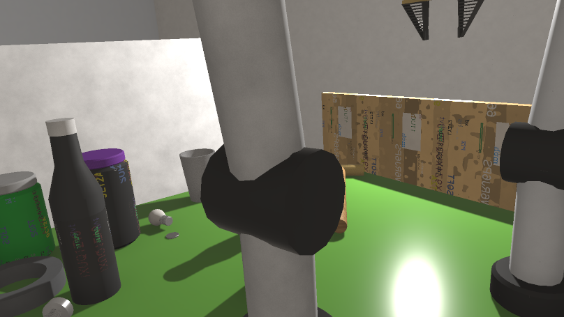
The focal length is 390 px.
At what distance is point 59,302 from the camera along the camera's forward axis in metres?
0.456

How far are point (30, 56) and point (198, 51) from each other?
398 millimetres

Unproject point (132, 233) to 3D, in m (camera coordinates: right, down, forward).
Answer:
(-0.246, 0.123, 0.649)

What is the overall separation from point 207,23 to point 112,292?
0.401m

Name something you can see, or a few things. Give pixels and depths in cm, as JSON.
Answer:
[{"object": "bulb", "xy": [159, 218], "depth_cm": 70.1}, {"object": "jar", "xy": [14, 217], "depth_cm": 57.8}, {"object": "cup", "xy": [195, 169], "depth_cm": 79.3}]

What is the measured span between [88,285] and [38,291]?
2.67 inches

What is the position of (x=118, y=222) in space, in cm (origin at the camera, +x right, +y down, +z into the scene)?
(-26.0, 10.2, 62.7)

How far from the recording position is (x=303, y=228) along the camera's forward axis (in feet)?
0.966

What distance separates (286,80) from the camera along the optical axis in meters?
0.280

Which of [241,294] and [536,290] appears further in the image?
[241,294]

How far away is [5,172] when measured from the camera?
2.877 ft

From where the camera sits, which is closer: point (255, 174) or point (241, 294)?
point (255, 174)

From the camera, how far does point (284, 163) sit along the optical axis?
0.951ft

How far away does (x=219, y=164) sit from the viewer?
324 mm

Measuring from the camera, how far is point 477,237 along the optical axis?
59.5 centimetres

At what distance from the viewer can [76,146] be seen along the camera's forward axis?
18.50 inches

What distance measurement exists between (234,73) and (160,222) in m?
0.504

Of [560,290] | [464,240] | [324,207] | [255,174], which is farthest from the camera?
[464,240]
